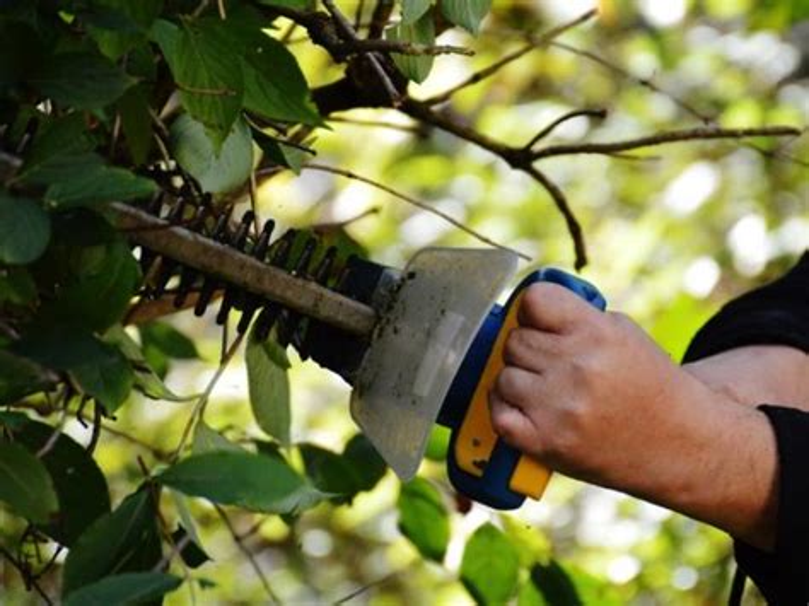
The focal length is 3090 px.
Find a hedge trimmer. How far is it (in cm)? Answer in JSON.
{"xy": [366, 328], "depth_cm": 197.8}
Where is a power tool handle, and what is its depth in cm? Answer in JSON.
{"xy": [477, 432], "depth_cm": 198.9}
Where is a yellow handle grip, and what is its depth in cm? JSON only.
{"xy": [483, 431], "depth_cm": 198.6}
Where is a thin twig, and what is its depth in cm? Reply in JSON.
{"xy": [664, 139], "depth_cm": 234.7}
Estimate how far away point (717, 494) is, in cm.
204.4
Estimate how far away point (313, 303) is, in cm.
194.5
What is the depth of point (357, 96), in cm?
229.9
